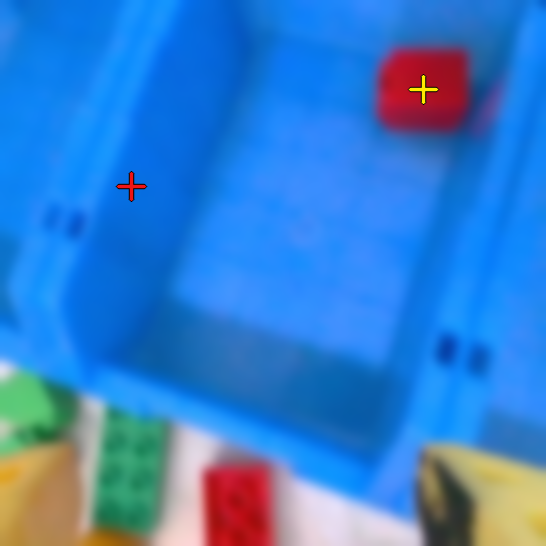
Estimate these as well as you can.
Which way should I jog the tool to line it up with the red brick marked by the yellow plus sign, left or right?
Pretty sure it's right.
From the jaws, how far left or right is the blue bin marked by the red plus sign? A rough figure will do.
It comes to 5 centimeters to the left.
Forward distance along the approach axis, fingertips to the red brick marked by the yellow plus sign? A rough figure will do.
23 centimeters in the pointing direction.
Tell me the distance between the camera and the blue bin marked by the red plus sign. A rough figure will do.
About 25 centimeters from the camera.
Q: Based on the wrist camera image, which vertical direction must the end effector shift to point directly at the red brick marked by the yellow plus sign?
Up, in its own frame.
